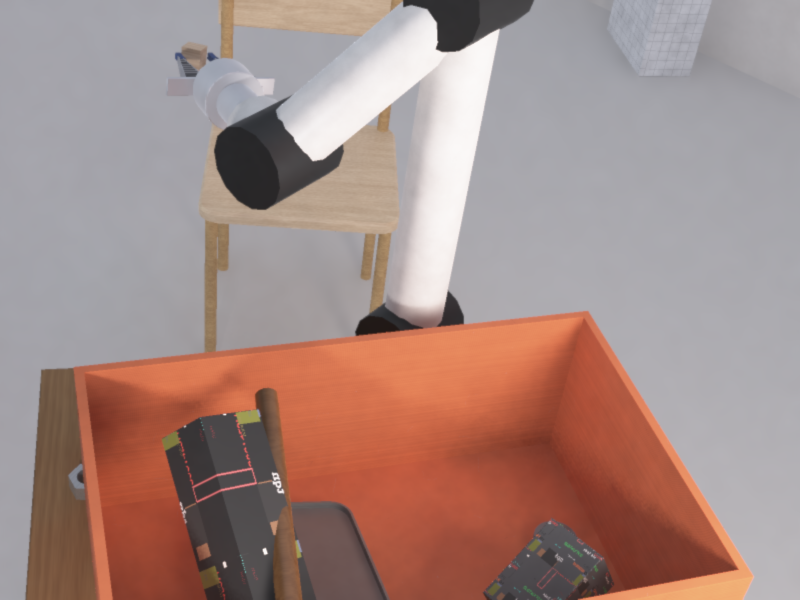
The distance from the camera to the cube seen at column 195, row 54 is 4.8 ft.
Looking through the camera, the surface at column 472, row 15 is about 3.7 ft away.
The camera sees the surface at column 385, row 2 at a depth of 8.7 ft.
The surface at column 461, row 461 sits 4.9 ft from the camera.
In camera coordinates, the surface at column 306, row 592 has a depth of 3.7 ft.
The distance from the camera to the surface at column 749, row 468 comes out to 9.0 ft.
